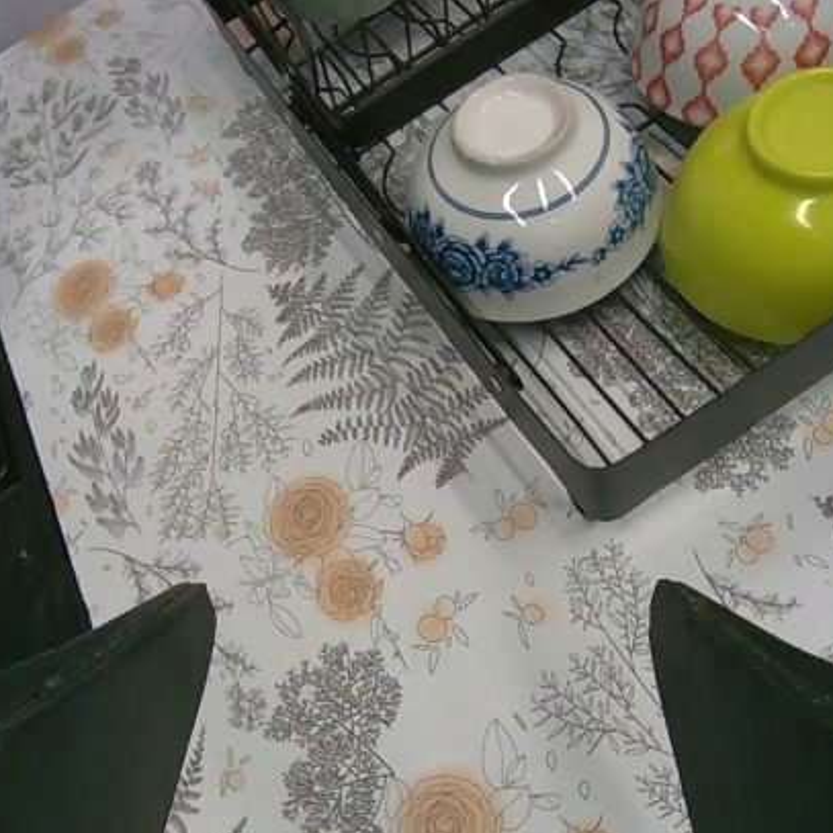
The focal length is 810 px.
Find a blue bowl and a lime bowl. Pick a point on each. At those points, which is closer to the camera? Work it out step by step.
Blue bowl: at (527, 193), depth ≈ 31.2 cm
Lime bowl: at (815, 193), depth ≈ 27.7 cm
Compare the depths: 27.7 < 31.2
Closer: lime bowl
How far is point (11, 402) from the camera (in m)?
0.441
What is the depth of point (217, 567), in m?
0.368
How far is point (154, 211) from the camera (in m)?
0.469
